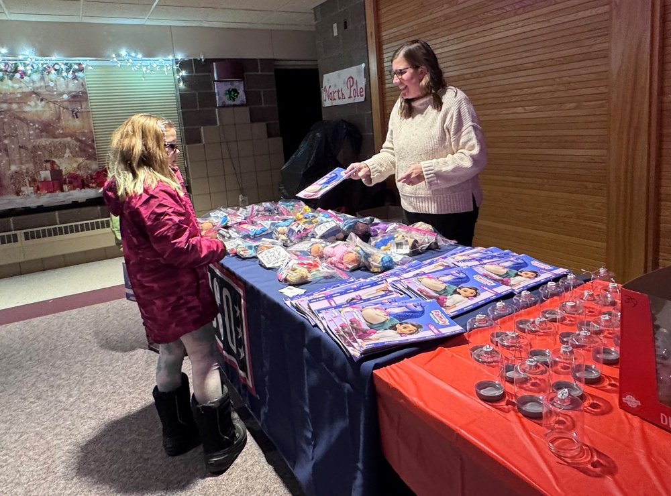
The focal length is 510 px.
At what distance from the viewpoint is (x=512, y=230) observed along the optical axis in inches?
142

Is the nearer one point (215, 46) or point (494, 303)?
point (494, 303)

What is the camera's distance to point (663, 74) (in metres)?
2.50

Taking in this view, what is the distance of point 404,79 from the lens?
2176 millimetres

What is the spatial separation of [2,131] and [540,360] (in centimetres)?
547

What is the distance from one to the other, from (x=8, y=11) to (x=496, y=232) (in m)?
4.54

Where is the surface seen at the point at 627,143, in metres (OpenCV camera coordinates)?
(1.54, -0.55, 2.70)

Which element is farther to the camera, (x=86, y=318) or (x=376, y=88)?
(x=376, y=88)

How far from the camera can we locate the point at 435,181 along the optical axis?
2.11m

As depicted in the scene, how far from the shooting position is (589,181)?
298 cm

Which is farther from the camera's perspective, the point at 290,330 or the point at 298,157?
the point at 298,157

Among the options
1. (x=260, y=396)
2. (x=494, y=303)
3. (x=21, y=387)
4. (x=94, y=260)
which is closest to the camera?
(x=494, y=303)

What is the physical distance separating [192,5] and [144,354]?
3.32 m

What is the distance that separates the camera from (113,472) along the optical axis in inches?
78.2

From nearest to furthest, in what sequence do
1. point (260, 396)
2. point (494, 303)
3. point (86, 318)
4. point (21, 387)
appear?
1. point (494, 303)
2. point (260, 396)
3. point (21, 387)
4. point (86, 318)

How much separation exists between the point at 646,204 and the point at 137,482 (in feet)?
8.93

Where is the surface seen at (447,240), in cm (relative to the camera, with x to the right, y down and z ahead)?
(45, -3, 204)

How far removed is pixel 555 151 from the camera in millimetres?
3178

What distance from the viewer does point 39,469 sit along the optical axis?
204cm

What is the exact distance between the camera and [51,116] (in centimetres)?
509

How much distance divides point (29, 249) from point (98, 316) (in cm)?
195

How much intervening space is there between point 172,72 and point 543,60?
3.95 meters

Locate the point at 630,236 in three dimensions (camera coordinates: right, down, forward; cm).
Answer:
(161, -6, 278)
